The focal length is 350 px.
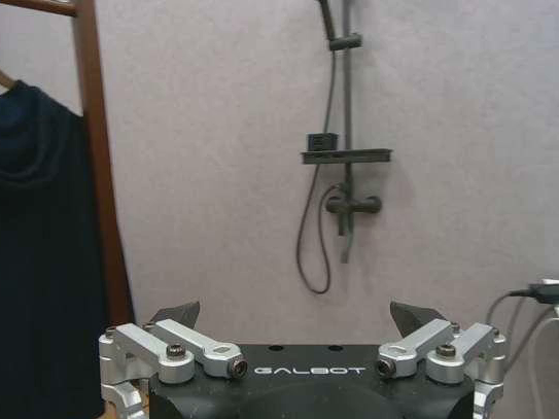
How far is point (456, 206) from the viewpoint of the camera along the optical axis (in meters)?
1.069

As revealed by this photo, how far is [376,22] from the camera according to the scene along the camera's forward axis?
1.102 meters

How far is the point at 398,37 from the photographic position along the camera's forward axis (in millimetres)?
1080

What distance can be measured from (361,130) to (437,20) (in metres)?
0.375

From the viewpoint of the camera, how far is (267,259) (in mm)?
1372

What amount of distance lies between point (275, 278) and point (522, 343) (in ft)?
2.670

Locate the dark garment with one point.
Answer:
[13, 277]

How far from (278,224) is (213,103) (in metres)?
0.537

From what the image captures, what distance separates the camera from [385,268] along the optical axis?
3.886 feet

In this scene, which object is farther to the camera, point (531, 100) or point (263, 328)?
point (263, 328)

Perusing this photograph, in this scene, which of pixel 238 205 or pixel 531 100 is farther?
pixel 238 205

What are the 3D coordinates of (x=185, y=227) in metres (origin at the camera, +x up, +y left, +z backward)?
(-0.075, 0.398, -1.520)

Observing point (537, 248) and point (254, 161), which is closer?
point (537, 248)

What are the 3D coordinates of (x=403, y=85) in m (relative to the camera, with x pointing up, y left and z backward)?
(0.380, -0.381, -1.094)

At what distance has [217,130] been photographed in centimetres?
139.6

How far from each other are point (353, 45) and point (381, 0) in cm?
16.4

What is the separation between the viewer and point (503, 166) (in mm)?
1002

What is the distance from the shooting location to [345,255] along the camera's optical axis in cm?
116.7
